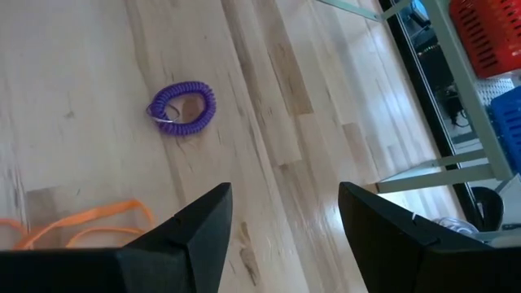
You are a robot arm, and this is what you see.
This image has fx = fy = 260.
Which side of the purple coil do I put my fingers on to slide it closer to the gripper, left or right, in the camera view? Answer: left
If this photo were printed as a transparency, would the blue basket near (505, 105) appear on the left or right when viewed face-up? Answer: right
